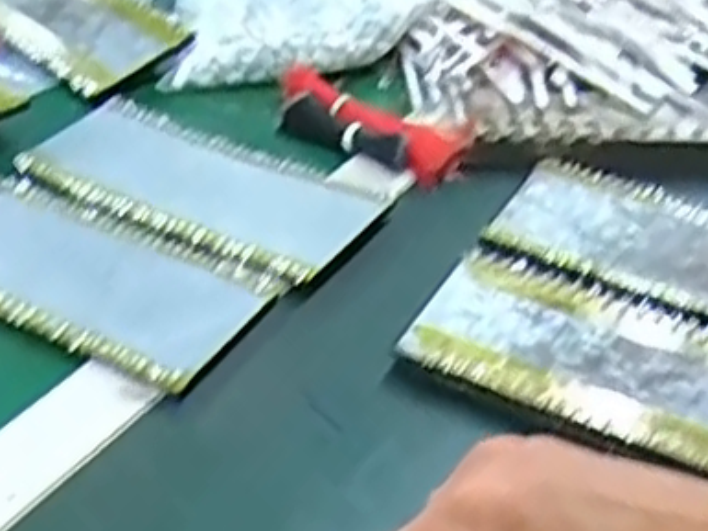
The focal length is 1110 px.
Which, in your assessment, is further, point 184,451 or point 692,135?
point 692,135

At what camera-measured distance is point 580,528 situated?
0.31 m

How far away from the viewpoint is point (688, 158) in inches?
24.02

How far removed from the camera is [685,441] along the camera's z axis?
1.456 feet

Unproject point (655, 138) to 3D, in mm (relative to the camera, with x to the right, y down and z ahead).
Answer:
(161, -68, 608)

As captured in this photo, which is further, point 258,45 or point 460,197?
point 258,45

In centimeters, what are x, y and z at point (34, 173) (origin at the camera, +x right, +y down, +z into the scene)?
(-17.5, -5.0, 59.5)

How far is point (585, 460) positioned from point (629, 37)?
0.40 meters

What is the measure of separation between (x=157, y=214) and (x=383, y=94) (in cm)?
19.6

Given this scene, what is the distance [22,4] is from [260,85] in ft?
0.59

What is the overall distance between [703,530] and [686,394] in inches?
6.51

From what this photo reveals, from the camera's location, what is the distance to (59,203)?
0.57 m

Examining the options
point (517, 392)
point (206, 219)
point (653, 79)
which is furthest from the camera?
point (653, 79)

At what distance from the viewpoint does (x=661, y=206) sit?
58.5cm

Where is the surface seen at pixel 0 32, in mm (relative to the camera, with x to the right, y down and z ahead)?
(-231, -153, 713)

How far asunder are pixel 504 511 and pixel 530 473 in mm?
17

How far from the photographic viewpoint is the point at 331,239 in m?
0.55

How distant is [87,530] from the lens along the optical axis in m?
0.41

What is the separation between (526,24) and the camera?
670 mm

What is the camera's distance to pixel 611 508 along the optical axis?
1.023 ft

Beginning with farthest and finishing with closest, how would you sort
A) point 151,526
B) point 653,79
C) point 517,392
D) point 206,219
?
1. point 653,79
2. point 206,219
3. point 517,392
4. point 151,526

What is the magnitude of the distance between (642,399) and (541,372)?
0.04 meters

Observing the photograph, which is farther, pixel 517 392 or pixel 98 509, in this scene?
pixel 517 392
